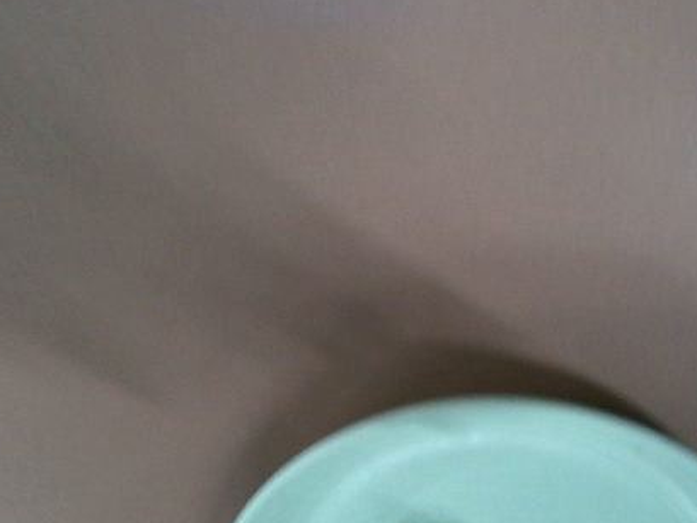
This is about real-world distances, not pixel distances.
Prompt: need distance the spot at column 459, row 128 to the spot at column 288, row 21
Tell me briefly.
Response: That's roughly 5.6 cm.

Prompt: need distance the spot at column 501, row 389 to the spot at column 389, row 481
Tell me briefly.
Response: That's roughly 4.9 cm.

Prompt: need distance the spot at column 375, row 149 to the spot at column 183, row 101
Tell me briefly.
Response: That's roughly 5.8 cm.

